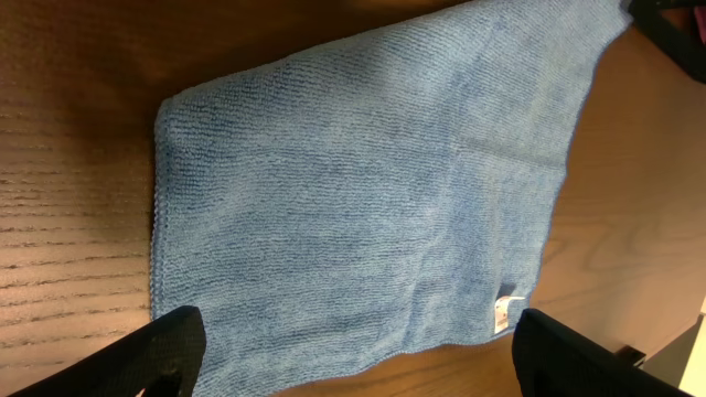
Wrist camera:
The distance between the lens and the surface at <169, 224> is 0.143m.
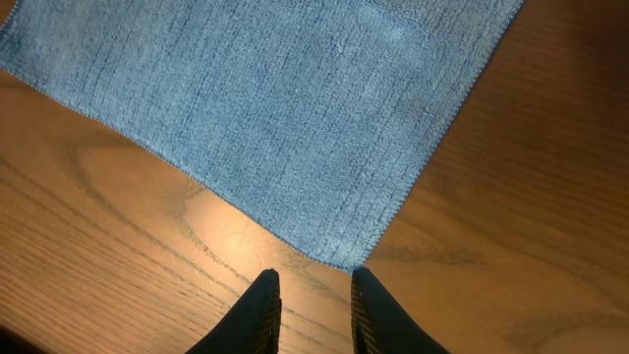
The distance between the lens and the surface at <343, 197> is 0.198m.
